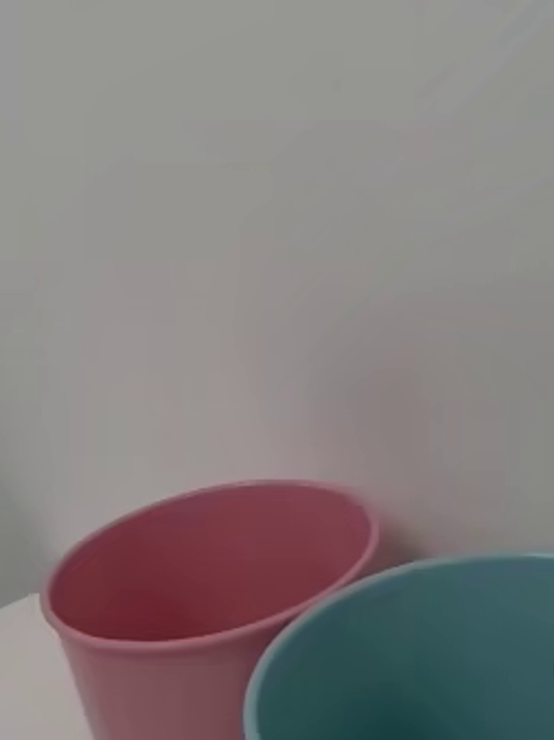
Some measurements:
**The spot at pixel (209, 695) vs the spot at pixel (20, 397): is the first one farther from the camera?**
no

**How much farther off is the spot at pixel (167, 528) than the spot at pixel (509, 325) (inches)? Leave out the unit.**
5.2

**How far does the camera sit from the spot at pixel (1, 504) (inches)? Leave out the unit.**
39.6

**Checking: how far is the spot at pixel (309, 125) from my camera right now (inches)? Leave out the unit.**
16.1

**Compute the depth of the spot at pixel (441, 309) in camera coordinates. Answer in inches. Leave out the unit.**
15.0

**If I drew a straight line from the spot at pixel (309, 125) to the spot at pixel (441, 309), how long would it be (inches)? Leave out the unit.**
4.3

